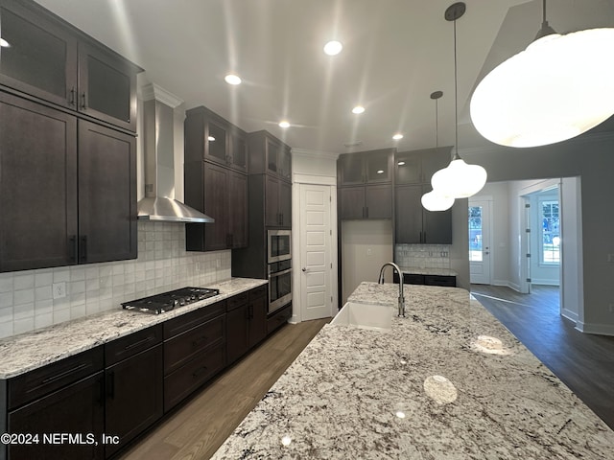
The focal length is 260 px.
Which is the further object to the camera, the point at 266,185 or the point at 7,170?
the point at 266,185

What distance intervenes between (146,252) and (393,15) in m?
2.73

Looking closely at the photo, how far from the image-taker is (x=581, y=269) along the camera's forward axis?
389cm

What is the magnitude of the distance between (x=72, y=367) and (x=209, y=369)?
123 centimetres

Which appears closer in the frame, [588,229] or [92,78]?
[92,78]

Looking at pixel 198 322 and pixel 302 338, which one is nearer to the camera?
pixel 198 322

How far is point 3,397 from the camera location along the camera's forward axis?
3.94ft

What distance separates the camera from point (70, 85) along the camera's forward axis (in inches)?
65.5

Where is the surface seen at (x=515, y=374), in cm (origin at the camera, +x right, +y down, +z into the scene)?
(85, 59, 104)

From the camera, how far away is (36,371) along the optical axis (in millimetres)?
1289

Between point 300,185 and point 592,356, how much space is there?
4.41 meters

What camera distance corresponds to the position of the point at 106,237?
1.86 m

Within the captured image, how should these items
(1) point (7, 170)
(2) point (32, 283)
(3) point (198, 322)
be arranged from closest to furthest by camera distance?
(1) point (7, 170) < (2) point (32, 283) < (3) point (198, 322)

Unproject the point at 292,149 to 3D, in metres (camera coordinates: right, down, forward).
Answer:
(-0.24, -1.32, 4.20)

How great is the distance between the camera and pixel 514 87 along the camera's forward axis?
656 mm

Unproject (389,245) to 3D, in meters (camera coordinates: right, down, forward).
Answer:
(1.50, 0.29, 4.66)

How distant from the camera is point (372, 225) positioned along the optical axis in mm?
4773

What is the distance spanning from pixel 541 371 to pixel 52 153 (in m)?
2.78

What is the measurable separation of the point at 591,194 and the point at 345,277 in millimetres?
3928

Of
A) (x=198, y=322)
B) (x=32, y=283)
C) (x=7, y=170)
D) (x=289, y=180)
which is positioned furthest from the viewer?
(x=289, y=180)

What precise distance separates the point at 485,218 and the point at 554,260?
2120 mm

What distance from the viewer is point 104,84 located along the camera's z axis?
1.89 m

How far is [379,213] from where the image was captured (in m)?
4.43
